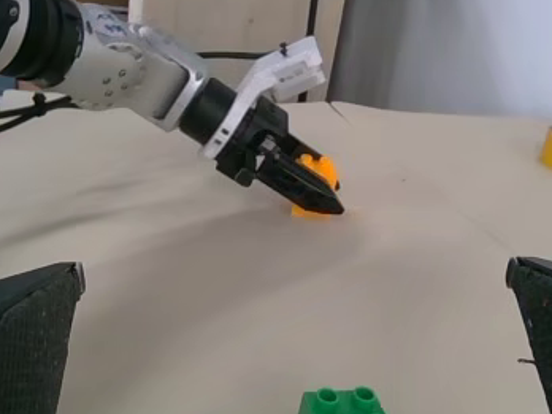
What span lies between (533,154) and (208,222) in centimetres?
50.1

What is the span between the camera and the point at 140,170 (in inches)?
21.88

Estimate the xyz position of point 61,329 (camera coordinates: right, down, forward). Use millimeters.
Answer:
(-32, 18, 93)

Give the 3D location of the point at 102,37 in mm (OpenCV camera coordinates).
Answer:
(-110, -107, 398)

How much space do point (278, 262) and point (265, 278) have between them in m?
0.02

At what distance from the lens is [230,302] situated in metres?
0.38

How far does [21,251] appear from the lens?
40.2cm

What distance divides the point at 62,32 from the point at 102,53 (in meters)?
0.03

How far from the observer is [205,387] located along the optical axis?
30.8cm

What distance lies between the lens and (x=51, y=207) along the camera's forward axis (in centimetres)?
46.8

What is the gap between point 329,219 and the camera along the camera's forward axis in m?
0.51

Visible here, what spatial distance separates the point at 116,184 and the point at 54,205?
0.213 feet

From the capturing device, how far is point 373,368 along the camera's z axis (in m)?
0.34

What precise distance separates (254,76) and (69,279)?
386mm

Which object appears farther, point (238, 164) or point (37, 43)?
point (238, 164)

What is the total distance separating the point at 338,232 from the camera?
49.3cm

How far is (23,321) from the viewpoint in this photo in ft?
0.25

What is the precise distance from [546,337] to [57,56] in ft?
1.15

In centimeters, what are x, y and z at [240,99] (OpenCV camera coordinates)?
(-2.6, -7.8, 46.0)

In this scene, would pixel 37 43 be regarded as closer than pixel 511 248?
Yes
